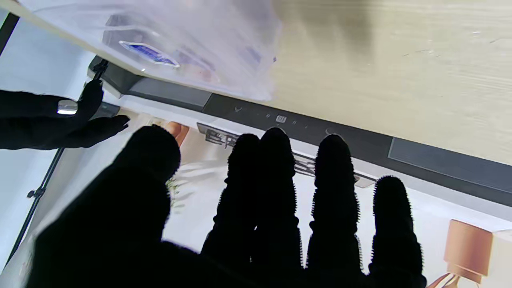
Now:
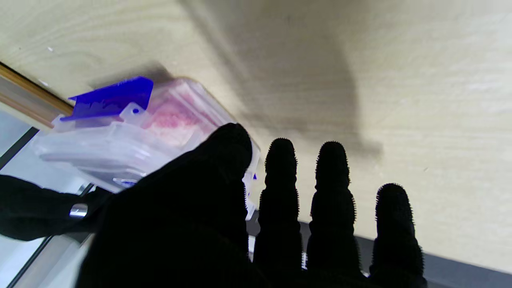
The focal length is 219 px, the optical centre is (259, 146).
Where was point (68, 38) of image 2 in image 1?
out of view
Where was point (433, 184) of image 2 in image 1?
[497, 63]
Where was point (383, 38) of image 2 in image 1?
out of view
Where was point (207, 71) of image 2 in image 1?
out of view
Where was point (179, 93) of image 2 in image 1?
out of view
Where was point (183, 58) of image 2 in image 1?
out of view
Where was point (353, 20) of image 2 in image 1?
out of view
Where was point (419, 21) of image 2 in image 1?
out of view
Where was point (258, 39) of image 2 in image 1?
out of view
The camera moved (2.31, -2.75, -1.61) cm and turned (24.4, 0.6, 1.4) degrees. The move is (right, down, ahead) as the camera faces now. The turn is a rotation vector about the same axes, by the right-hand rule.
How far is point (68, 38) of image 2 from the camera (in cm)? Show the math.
In image 1: out of view, so can't triangulate
Depth ≈ 18.7 cm
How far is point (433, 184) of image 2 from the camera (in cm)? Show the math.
In image 1: (497, 63)
Lens distortion: too large to triangulate
Depth ≈ 18.4 cm
